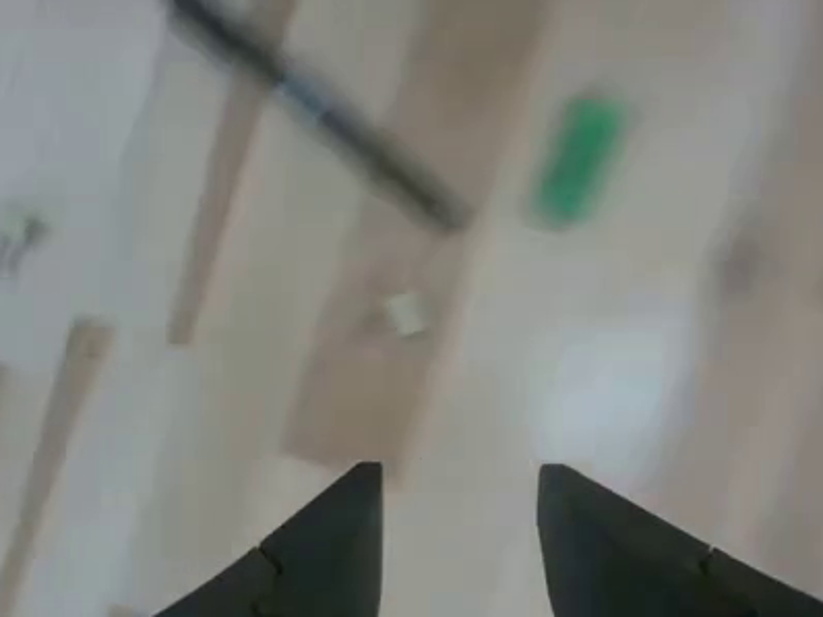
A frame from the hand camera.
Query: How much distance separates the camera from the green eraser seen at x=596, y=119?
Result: Roughly 24.8 centimeters
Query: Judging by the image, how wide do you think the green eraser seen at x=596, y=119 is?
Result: Roughly 2.2 centimeters
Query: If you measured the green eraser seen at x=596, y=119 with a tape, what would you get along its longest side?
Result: Roughly 5.0 centimeters
